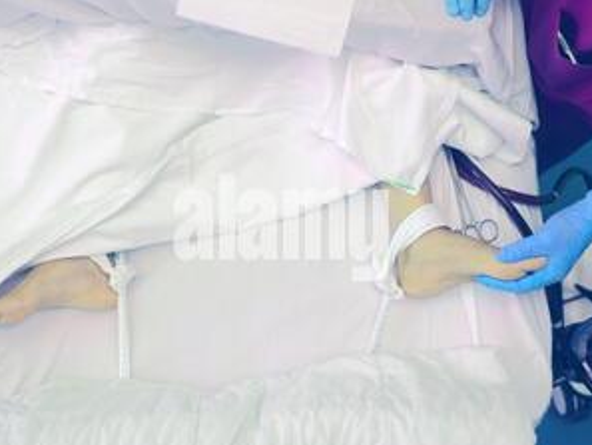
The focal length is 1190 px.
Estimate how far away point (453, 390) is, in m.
1.786
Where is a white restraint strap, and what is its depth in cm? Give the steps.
Pixel: (120, 288)
Edge pixels: (114, 254), (128, 378)
Apparent span = √((128 − 114)² + (378 − 254)²) = 125 px
True span ≈ 19.3 cm
Depth = focal length × true span ÷ apparent span = 1190 × 19.3 ÷ 125 = 183.7 cm
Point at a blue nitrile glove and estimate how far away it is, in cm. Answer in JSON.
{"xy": [559, 242], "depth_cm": 179.8}
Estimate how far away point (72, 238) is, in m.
1.838
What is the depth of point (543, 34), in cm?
185.7
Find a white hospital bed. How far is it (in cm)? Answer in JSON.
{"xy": [250, 408], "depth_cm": 178.2}
